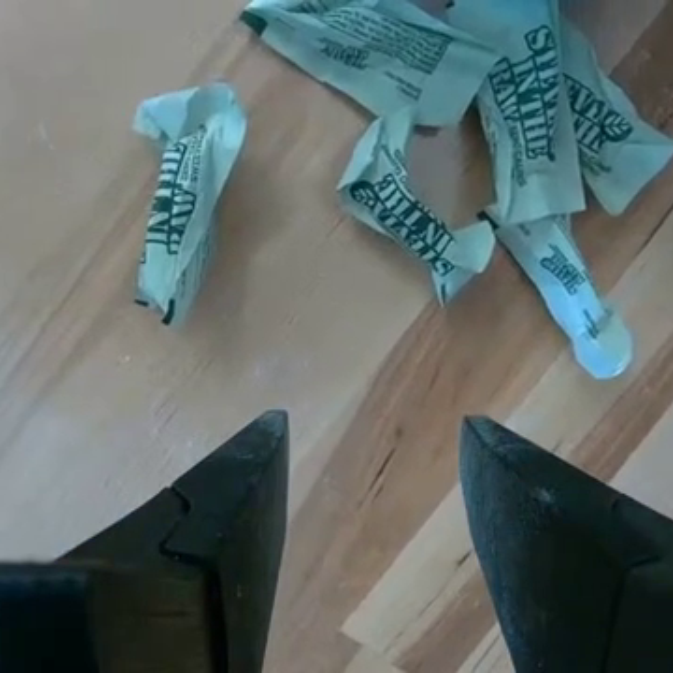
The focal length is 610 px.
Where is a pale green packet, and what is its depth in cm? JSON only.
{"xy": [193, 122], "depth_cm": 14.5}
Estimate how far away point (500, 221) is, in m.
0.163
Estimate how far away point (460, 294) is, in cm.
17.6
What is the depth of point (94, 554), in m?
0.061
